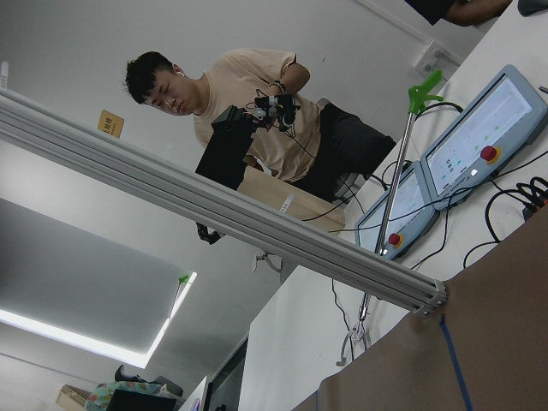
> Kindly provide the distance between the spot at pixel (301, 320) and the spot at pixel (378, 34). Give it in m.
1.658m
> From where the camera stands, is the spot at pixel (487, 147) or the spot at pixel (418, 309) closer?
the spot at pixel (418, 309)
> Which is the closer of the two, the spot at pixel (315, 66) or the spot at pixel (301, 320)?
the spot at pixel (301, 320)
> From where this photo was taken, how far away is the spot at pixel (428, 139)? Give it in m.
1.108m
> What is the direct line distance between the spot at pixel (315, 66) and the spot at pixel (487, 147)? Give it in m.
1.708m
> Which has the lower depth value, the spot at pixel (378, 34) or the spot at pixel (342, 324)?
the spot at pixel (342, 324)
